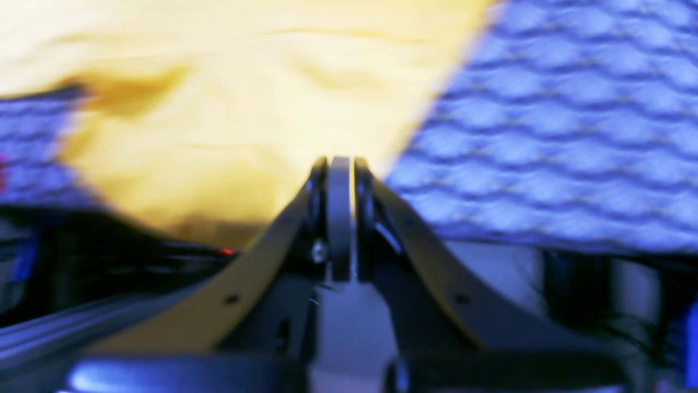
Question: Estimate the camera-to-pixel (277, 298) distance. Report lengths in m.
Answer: 0.067

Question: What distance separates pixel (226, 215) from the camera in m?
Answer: 0.198

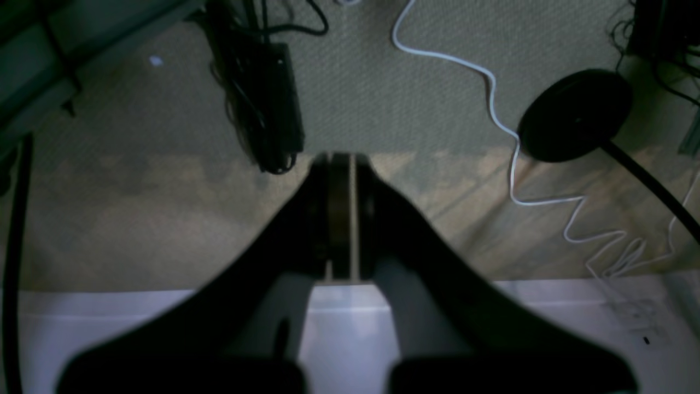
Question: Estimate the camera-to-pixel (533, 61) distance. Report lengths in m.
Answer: 0.523

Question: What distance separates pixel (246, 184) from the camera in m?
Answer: 0.673

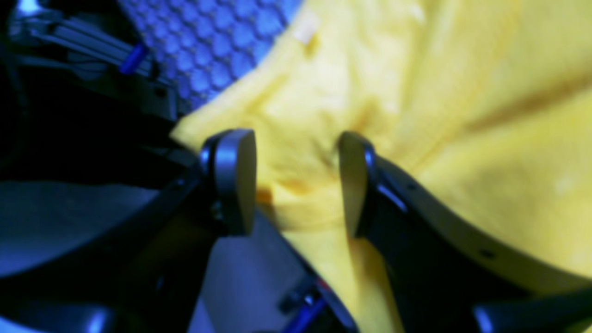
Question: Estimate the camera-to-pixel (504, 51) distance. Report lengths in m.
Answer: 0.115

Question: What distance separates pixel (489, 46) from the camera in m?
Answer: 0.117

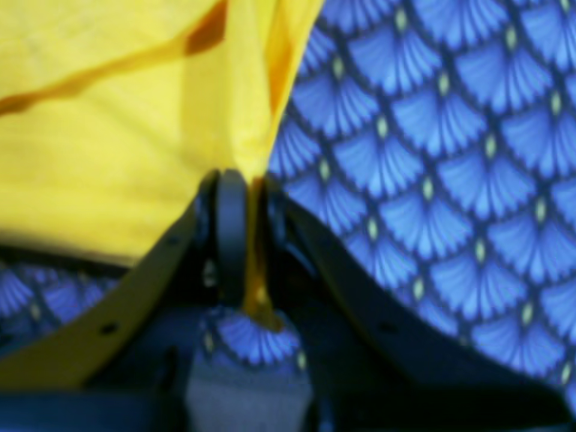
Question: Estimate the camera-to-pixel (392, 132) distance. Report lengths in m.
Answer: 0.131

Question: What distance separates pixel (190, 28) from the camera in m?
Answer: 0.117

